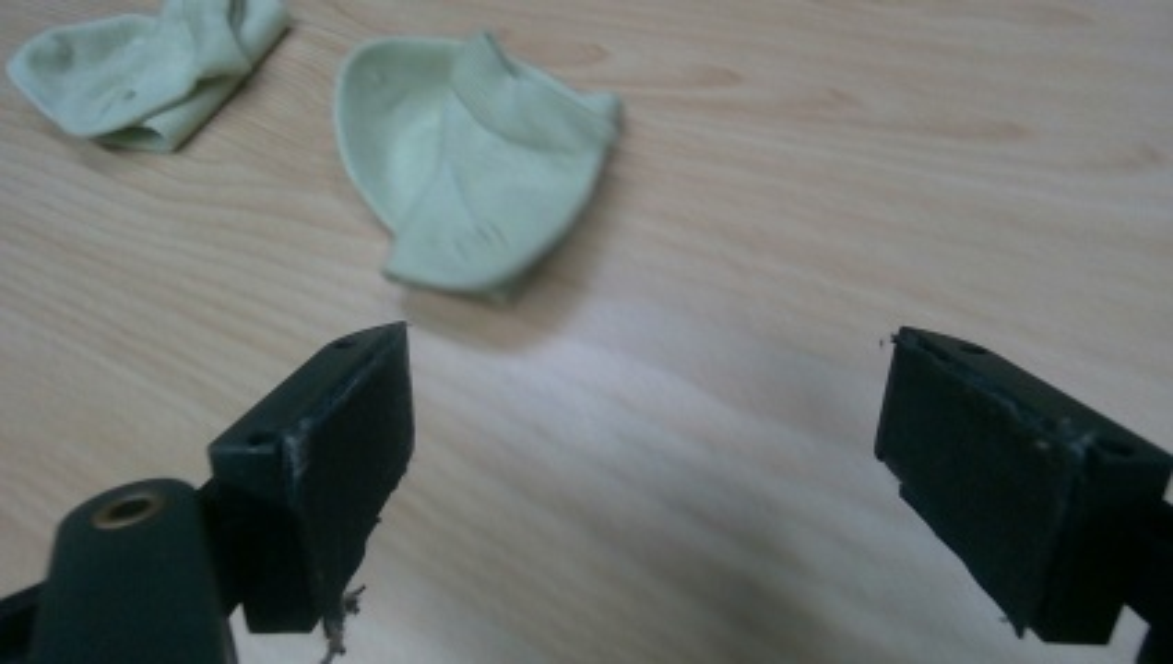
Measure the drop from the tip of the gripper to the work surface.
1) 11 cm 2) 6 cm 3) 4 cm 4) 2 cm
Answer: 3
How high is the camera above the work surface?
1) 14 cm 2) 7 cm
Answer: 1
